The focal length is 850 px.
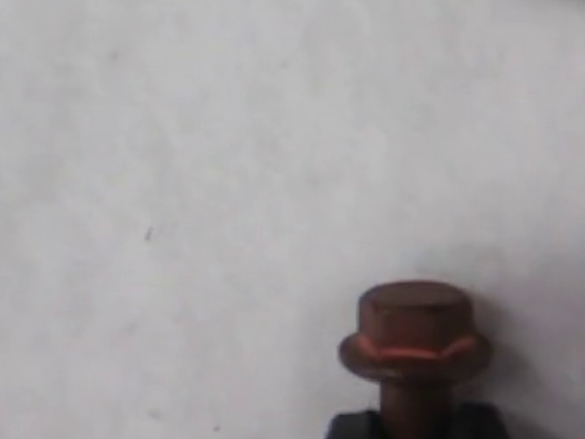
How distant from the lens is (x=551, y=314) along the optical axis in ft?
0.36

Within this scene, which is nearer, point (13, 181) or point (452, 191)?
point (452, 191)

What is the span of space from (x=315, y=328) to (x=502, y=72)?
45 mm

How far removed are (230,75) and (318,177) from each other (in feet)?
0.06

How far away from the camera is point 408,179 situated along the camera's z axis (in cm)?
11.4

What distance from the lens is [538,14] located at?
105mm

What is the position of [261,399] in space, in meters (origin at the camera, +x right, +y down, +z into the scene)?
(-0.004, 0.027, 0.128)

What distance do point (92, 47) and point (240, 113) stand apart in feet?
0.08

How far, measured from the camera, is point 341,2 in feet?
0.38

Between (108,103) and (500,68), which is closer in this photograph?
(500,68)

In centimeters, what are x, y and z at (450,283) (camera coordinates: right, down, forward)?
(2.1, 0.9, 11.4)

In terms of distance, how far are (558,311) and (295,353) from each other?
3.9 cm

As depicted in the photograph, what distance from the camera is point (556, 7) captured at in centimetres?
10.4

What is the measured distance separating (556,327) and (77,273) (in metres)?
0.07

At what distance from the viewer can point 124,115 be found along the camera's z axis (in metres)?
0.13

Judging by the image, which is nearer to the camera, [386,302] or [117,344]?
[386,302]

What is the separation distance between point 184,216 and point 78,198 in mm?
18

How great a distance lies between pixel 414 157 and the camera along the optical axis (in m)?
0.11

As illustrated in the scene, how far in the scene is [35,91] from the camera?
0.446 ft

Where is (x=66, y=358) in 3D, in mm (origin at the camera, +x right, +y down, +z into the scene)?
(-35, 22, 140)

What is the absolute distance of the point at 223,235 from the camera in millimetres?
127
